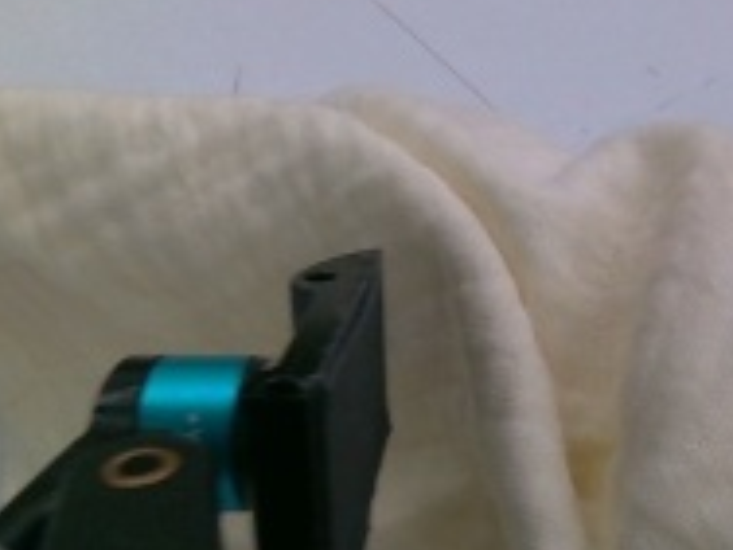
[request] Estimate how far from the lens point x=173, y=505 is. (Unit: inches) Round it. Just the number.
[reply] 3
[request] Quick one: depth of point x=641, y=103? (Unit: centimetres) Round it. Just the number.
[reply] 24
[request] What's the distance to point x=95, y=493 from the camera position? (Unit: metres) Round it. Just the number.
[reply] 0.07
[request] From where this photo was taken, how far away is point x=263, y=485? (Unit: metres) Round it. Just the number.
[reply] 0.08
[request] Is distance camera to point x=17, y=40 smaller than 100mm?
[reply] No
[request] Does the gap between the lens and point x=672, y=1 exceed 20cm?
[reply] Yes
